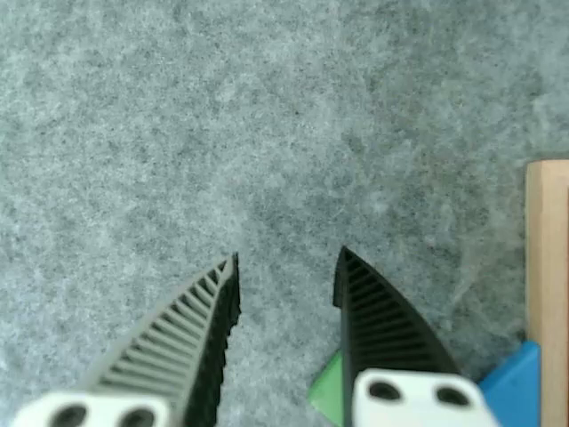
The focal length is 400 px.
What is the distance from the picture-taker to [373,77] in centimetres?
13.8

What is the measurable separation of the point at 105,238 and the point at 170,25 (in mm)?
78

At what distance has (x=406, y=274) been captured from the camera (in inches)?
5.61

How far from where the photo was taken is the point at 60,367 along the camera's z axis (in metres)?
0.151

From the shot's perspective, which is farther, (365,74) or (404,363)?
(365,74)

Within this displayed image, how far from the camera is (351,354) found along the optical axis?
0.088m

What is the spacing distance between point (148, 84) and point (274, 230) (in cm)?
6.8

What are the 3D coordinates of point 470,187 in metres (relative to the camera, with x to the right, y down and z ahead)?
(0.067, -0.008, 0.139)

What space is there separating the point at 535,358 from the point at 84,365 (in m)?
0.156

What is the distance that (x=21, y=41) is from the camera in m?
0.141

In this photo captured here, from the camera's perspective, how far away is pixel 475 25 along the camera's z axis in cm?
13.5

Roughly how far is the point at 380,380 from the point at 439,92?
10.1 centimetres

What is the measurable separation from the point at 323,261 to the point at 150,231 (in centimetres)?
6.3

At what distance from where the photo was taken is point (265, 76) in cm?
14.0

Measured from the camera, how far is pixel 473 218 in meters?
0.140

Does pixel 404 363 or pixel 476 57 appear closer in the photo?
pixel 404 363

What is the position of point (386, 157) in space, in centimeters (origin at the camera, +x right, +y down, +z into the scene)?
(3.8, -1.8, 13.9)

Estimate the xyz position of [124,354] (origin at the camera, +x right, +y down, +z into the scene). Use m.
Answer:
(-0.033, 0.031, 0.087)

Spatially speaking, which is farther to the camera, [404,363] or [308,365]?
[308,365]

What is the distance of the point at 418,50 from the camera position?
138mm
